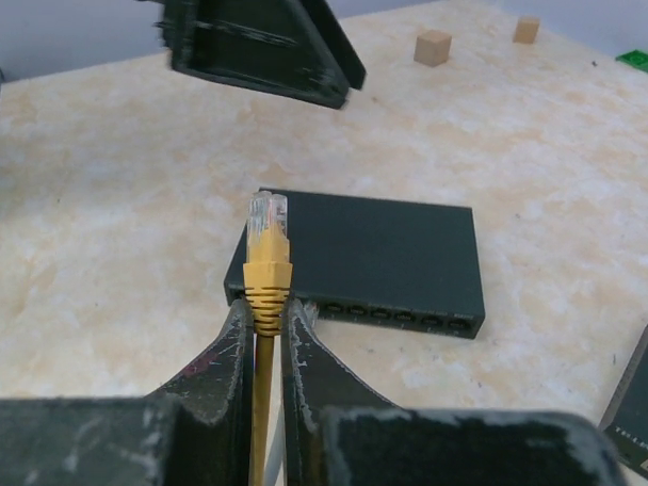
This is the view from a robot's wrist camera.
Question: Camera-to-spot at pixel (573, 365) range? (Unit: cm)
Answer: 28.0 centimetres

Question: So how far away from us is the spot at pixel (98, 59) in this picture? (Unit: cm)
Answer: 62.8 centimetres

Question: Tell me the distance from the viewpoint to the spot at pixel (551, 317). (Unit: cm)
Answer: 30.5 centimetres

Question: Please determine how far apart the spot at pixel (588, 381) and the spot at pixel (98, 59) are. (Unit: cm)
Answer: 68.0 centimetres

